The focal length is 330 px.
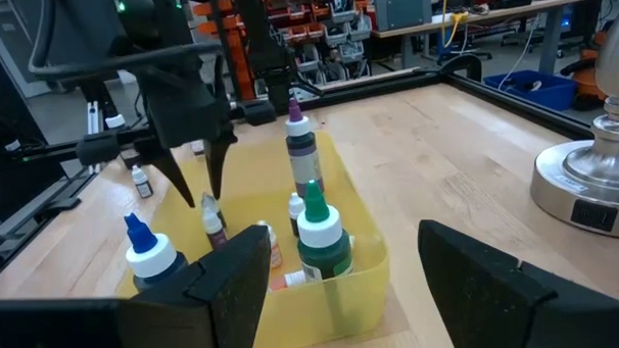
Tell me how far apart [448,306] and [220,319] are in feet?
0.19

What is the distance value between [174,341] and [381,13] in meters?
2.18

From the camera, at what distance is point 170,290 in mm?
61

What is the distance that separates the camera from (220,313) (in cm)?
6.2

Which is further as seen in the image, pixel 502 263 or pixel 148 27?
pixel 148 27

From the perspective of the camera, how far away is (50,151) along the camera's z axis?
2.267 ft

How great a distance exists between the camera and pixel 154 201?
1.549ft

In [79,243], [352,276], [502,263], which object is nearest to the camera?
[502,263]

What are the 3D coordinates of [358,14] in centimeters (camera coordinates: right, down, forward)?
(28.5, -93.5, 193.8)

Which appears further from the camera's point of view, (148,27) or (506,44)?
(506,44)

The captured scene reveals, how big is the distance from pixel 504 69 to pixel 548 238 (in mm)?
2967

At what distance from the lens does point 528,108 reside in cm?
48.7

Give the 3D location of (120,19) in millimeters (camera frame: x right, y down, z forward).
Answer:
(-122, -99, 213)

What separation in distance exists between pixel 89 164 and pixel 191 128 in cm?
10.1

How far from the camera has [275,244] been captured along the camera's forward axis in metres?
0.31

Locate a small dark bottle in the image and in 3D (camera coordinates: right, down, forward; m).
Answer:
(212, 224), at (-0.097, 0.050, 0.333)

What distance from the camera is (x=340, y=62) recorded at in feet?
6.68

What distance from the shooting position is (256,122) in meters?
0.34
